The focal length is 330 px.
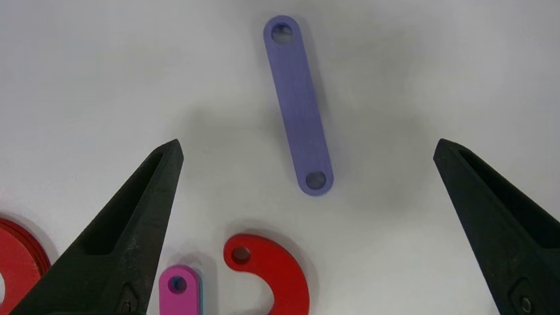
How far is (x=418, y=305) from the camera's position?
0.168 metres

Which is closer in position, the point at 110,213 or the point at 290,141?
the point at 110,213

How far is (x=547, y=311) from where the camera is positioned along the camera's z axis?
2.69 inches

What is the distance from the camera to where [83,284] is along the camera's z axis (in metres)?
0.068

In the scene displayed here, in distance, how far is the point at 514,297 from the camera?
79 millimetres

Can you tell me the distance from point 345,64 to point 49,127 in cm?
15.7

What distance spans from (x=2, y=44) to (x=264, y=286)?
185 mm

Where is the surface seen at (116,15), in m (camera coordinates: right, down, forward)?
(-0.083, -0.072, 0.167)

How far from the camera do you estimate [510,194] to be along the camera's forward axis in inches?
3.51

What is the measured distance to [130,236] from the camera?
0.080m

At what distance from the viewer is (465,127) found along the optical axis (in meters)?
0.160

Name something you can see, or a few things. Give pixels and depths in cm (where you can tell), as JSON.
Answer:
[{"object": "purple strip", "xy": [297, 101], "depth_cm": 15.7}, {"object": "pink strip", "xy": [180, 308], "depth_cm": 16.3}, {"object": "half ring", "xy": [274, 287]}]

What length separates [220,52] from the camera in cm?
16.5

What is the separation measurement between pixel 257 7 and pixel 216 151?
0.075 meters

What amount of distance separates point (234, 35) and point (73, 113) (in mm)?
93

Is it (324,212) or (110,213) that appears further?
(324,212)

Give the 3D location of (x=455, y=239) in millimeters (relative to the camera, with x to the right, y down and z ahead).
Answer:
(90, 42, 164)
